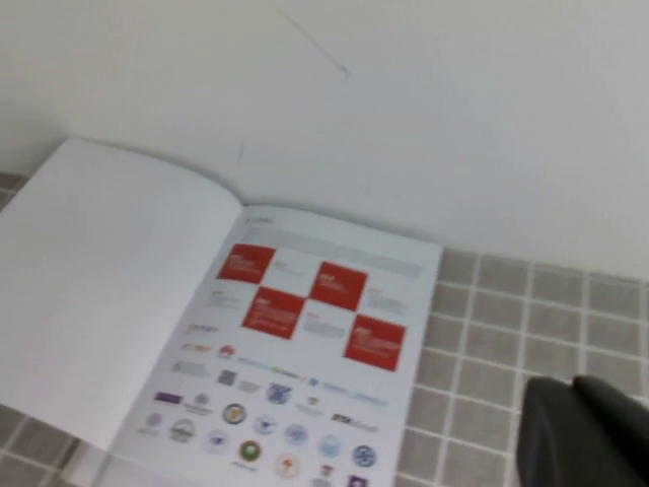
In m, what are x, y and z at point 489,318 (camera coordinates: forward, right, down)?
(0.547, 0.148, 0.054)

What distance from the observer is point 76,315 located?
21.00 inches

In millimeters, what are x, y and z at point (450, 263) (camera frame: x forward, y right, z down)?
(590, 123, 6)

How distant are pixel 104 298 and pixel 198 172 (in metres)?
0.170

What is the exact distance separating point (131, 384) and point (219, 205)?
8.15 inches

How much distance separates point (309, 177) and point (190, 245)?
131 mm

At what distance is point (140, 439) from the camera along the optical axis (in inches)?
18.24

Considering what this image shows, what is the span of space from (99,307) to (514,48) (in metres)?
0.392

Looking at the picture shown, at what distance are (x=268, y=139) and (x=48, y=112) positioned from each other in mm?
242

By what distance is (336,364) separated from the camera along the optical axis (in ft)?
1.649

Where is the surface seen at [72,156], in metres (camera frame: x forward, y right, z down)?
(0.658, -0.265, -0.106)

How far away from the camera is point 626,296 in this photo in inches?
21.85

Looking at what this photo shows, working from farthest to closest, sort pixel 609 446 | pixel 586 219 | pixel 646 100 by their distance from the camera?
pixel 586 219 → pixel 646 100 → pixel 609 446

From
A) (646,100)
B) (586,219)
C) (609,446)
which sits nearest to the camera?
(609,446)

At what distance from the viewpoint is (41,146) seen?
2.265 ft

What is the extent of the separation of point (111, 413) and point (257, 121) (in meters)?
0.275

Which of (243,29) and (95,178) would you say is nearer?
(243,29)

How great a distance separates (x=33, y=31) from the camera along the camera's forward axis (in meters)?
0.547

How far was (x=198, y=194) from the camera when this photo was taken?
62.3cm

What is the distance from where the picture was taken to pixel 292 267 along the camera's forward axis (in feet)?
1.873

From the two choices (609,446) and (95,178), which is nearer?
(609,446)

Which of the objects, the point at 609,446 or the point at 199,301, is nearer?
the point at 609,446

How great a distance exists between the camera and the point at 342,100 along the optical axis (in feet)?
1.657
